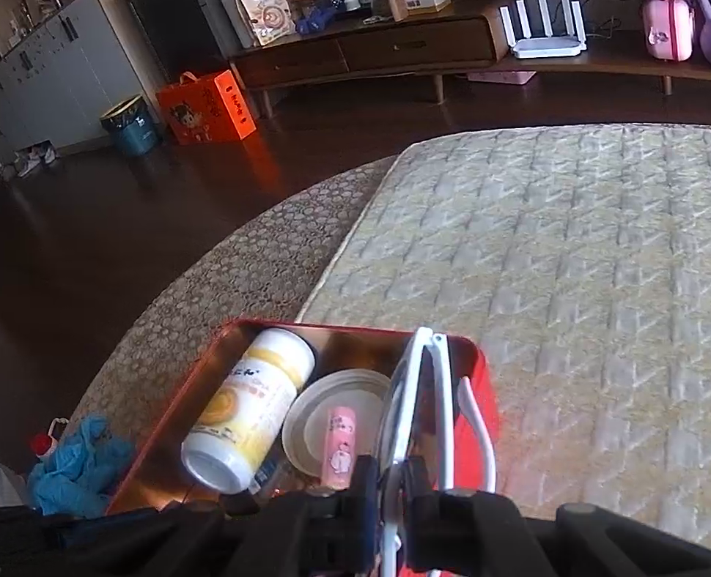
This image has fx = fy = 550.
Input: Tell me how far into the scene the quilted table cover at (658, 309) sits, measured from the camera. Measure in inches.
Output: approximately 12.8 inches
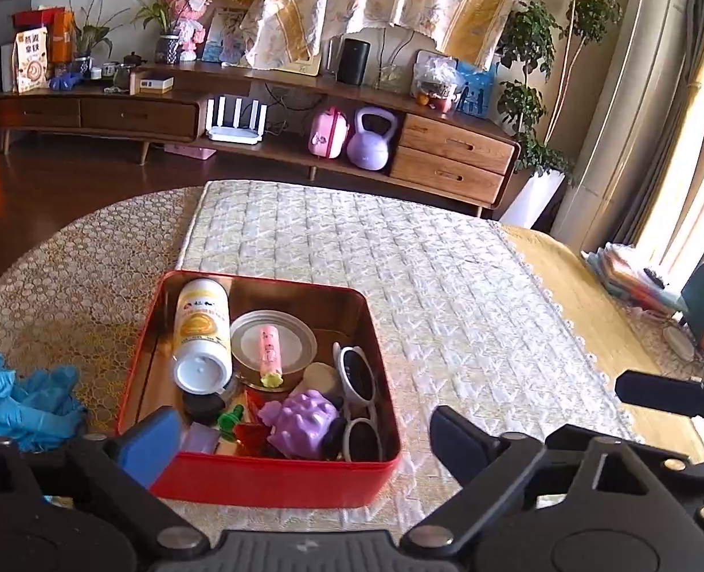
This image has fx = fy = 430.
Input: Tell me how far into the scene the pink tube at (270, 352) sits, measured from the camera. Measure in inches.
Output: approximately 12.9 inches
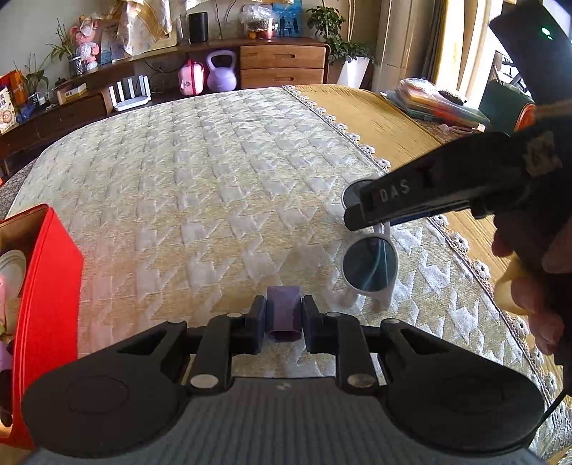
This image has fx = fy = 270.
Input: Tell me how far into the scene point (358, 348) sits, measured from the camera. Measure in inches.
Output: approximately 2.9 inches
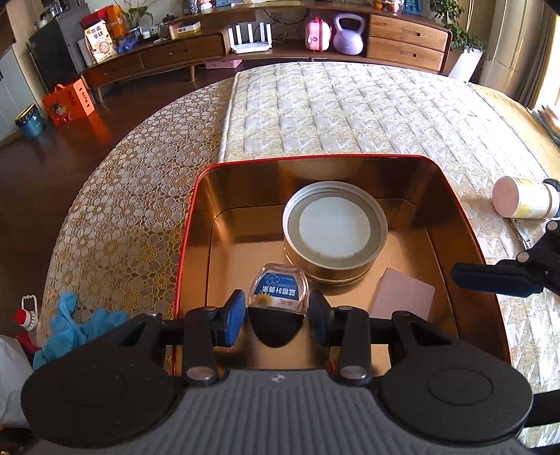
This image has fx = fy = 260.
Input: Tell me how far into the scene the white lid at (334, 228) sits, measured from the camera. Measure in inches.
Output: approximately 7.2 inches
